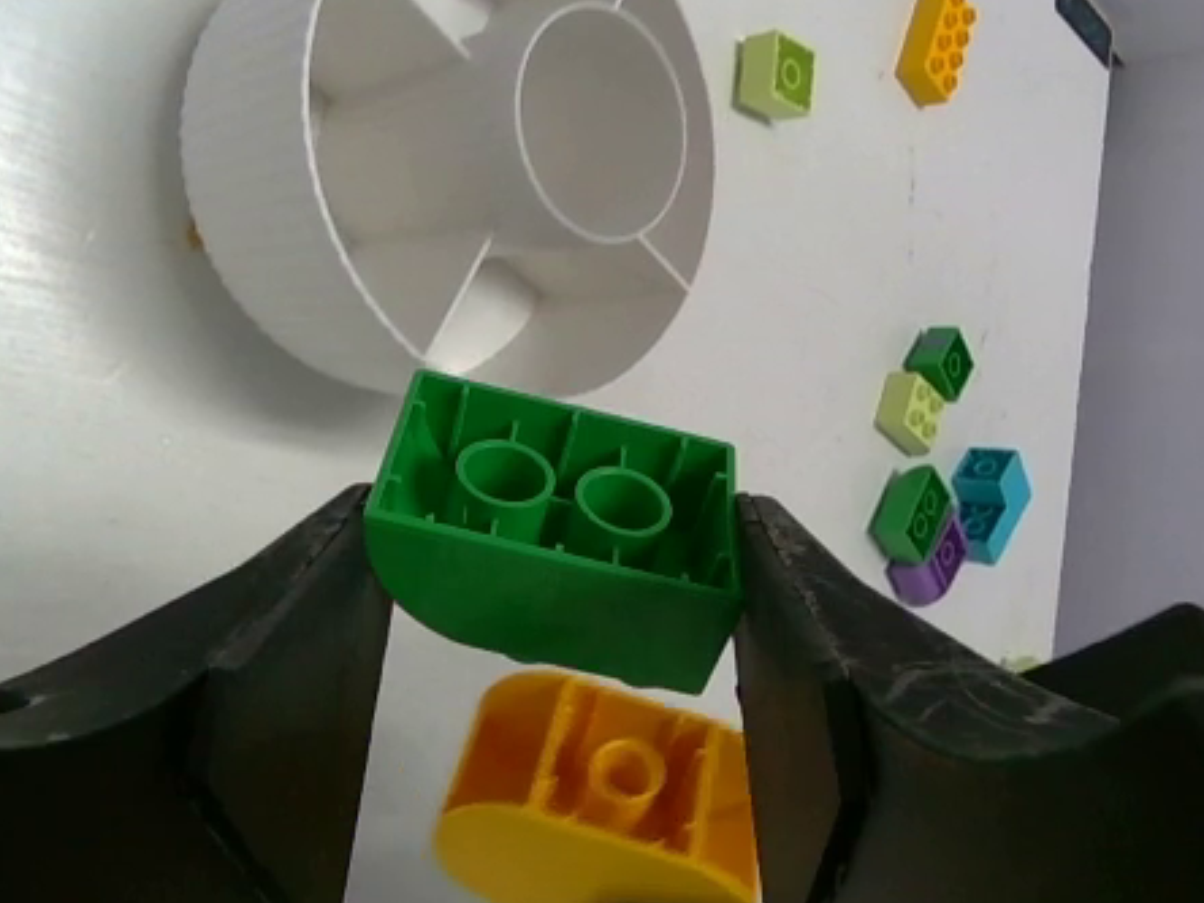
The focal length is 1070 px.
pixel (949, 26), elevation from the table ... 18 millimeters
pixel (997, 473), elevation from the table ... 26 millimeters
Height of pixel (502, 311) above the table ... 22 millimeters
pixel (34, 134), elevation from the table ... 0 millimeters
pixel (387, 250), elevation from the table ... 49 millimeters
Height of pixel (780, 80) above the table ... 19 millimeters
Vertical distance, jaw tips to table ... 206 millimeters
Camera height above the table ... 315 millimeters
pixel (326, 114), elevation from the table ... 29 millimeters
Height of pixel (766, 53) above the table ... 17 millimeters
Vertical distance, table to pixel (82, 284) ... 0 millimeters
